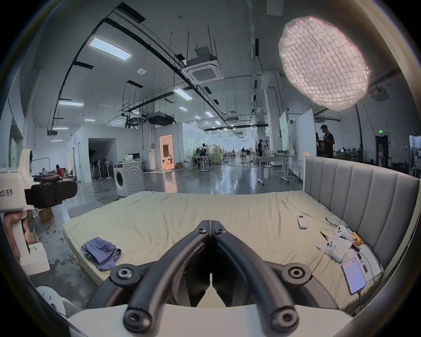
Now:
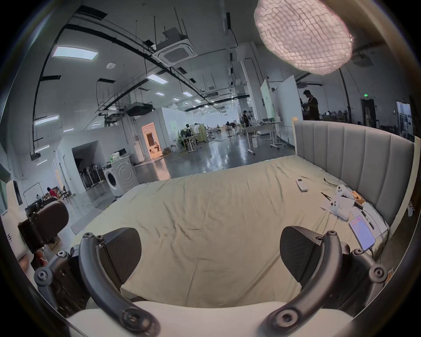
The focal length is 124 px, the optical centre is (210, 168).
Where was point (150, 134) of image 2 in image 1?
[166, 145]
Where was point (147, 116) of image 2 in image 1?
[167, 128]
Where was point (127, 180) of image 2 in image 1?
[134, 183]
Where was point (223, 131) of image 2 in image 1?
[238, 157]
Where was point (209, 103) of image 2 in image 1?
[229, 127]
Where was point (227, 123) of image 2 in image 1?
[243, 149]
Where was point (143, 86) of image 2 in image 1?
[169, 98]
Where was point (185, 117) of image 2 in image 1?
[203, 136]
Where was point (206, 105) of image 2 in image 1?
[225, 128]
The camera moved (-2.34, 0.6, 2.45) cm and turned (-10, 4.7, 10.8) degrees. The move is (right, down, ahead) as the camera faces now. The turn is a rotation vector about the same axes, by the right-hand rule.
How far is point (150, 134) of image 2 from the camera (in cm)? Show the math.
Match in image 1: (166, 145)
Lens distortion: too large to triangulate
Depth by eye ≈ 713.6 cm
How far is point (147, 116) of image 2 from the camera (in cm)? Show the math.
Match in image 1: (167, 128)
Lens distortion: too large to triangulate
Depth by eye ≈ 672.4 cm
